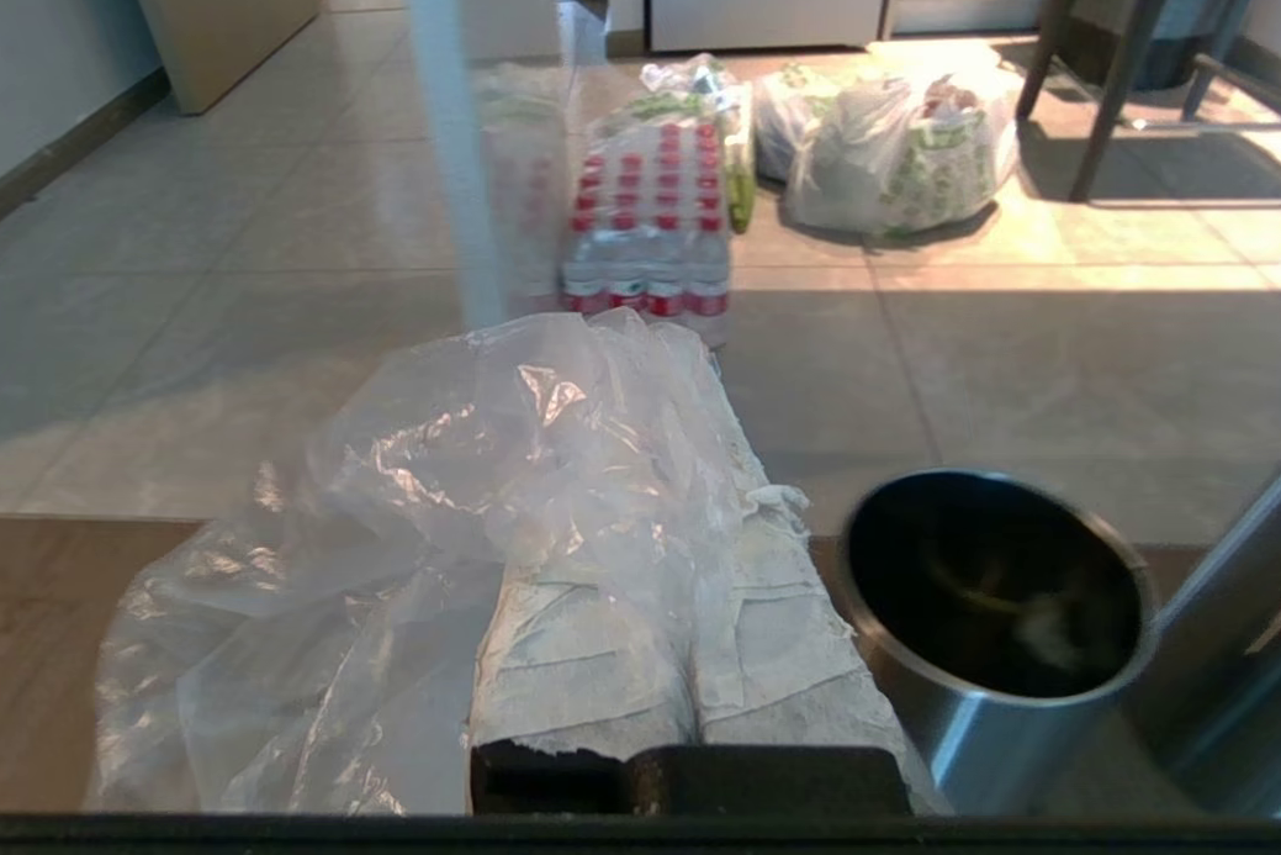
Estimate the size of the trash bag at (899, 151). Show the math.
Real size ≈ 37.8 cm
Edge pixels: (799, 151), (1017, 151)
Size in the image = 1017 - 799 = 218 px
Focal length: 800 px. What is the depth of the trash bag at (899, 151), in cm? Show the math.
Depth = focal length * real size / size in the image = 800 * 37.8 / 218 = 138.7 cm
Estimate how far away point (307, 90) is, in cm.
229.7
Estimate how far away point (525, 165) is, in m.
0.92
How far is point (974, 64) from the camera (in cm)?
211.6
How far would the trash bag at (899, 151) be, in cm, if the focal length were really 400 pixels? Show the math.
Depth = focal length * real size / size in the image = 400 * 37.8 / 218 = 69.4 cm
